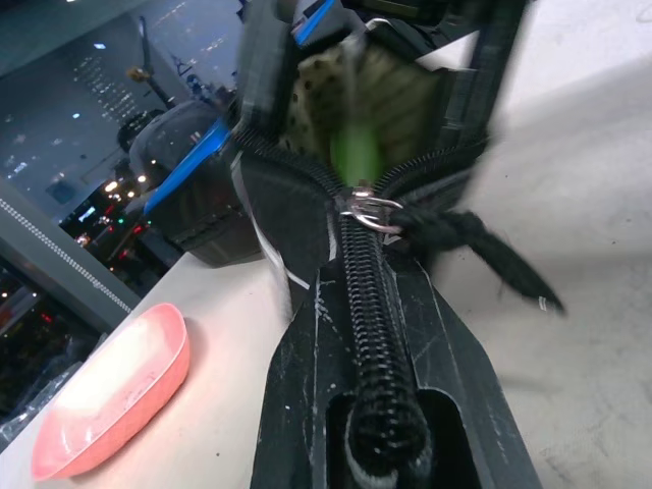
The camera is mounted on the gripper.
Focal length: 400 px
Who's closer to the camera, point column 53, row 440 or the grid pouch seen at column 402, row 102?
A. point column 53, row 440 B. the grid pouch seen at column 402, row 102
B. the grid pouch seen at column 402, row 102
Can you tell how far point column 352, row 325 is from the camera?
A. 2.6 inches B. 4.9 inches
A. 2.6 inches
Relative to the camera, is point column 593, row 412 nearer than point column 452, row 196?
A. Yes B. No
B. No
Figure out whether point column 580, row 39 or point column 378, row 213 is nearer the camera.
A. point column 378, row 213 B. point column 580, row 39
A. point column 378, row 213
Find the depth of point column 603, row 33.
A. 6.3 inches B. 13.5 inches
B. 13.5 inches
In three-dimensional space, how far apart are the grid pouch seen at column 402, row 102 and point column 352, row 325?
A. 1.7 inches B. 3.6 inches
B. 3.6 inches
